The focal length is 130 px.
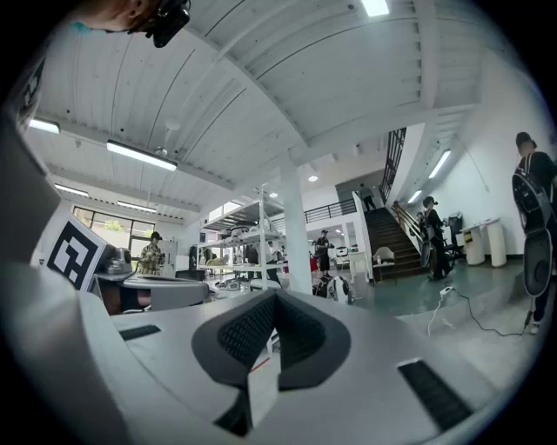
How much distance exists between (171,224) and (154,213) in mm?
745

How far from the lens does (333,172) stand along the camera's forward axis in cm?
643.8

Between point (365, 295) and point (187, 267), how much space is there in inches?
210.84

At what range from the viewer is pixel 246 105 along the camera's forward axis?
1.192m

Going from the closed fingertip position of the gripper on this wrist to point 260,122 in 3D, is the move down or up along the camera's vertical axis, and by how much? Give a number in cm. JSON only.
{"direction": "up", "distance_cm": 132.1}

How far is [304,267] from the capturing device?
1575mm

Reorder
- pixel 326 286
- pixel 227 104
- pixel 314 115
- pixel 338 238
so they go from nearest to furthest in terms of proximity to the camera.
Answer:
pixel 227 104 < pixel 314 115 < pixel 326 286 < pixel 338 238

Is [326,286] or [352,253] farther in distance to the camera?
[352,253]

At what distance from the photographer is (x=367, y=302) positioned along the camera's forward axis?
1422mm

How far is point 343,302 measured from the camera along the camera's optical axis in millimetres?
1458

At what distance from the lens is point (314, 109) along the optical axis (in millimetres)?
1277

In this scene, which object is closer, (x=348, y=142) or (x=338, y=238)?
(x=348, y=142)

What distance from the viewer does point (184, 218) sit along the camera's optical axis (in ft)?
14.889

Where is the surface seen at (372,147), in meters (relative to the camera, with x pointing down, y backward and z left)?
(-3.570, -4.983, -4.575)

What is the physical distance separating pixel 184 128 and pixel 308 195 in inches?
260.38

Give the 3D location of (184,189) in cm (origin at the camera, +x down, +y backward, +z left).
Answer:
(-77.2, -268.3, 217.6)

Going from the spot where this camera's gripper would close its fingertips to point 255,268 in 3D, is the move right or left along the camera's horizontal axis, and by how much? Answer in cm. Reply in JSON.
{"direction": "left", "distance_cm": 22.8}

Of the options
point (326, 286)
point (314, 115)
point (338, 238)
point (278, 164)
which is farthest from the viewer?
point (338, 238)

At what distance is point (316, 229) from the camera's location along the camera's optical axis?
6565 mm

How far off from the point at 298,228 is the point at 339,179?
590.1 centimetres

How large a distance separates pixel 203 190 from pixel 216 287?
223.5cm

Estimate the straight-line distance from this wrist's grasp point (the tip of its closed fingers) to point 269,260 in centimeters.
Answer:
246.1

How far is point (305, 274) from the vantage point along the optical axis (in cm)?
156.8

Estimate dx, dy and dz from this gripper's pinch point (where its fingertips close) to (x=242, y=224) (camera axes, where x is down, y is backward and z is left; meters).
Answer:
(-0.013, -1.625, 0.463)

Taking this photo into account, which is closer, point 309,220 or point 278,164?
point 278,164

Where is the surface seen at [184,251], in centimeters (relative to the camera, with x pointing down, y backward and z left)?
(114.1, -434.2, 351.1)

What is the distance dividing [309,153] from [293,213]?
0.927m
